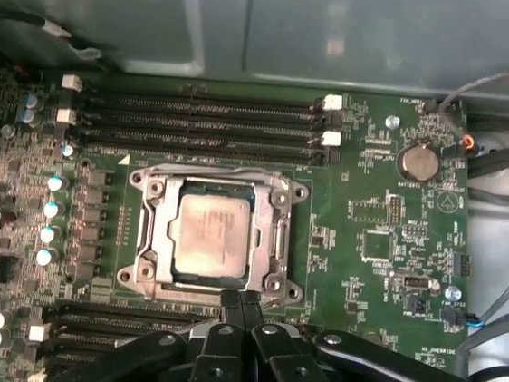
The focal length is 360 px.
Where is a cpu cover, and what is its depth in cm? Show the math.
Location: (269, 229)
Endpoints: (208, 304), (216, 167)
Span in the image = √((216 - 208)² + (304 - 167)²) = 137 px
True span ≈ 7.6 cm
Depth = focal length · true span / span in the image = 360 · 7.6 / 137 = 20.0 cm
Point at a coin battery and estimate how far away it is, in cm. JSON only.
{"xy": [418, 161], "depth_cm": 20.1}
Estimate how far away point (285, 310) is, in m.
0.197
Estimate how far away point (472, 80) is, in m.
0.189
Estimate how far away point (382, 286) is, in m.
0.198
